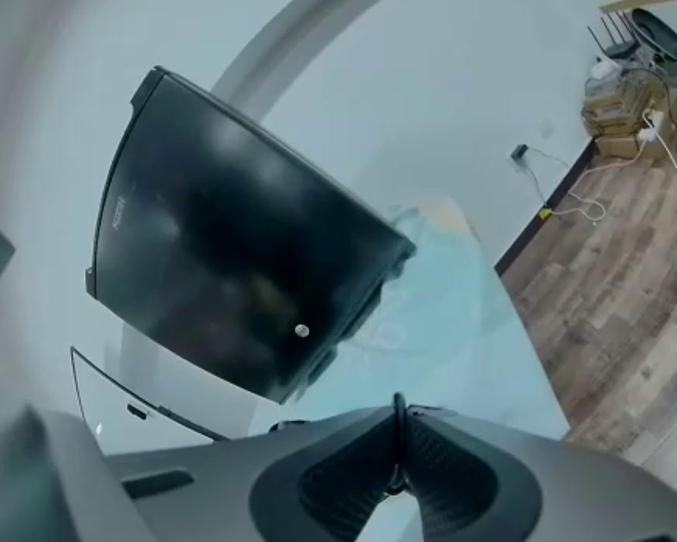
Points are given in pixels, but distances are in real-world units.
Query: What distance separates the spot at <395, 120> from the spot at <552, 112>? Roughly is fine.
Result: About 85 cm
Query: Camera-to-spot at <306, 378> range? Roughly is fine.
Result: About 41 cm
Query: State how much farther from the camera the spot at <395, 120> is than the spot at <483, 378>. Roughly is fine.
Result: About 69 cm
